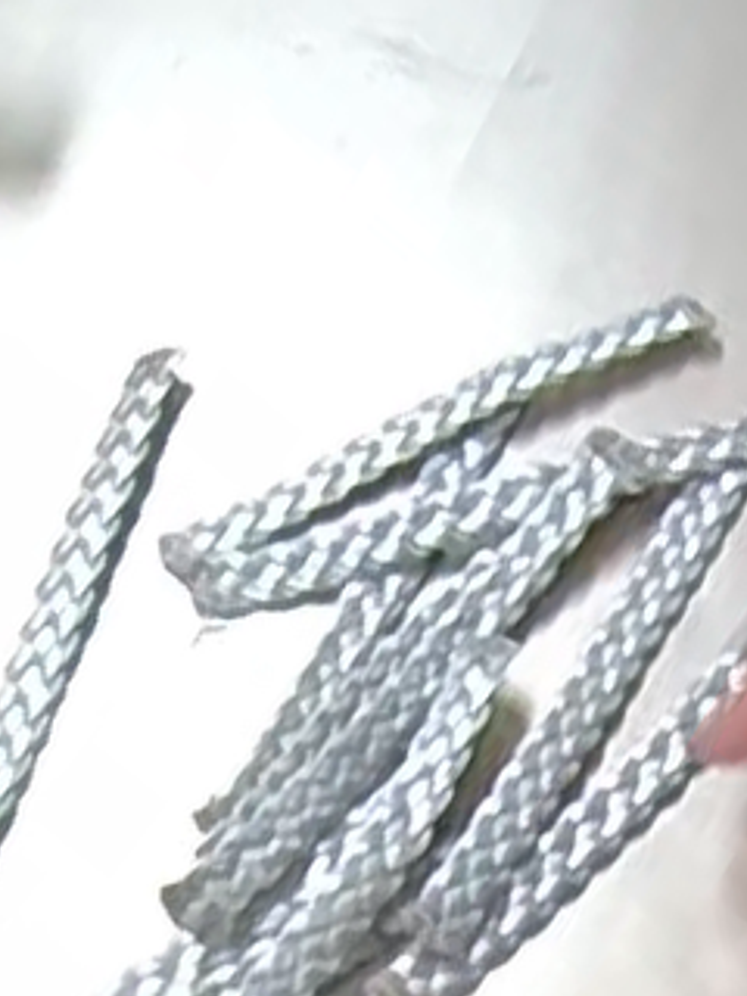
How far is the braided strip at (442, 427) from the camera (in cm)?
42.1
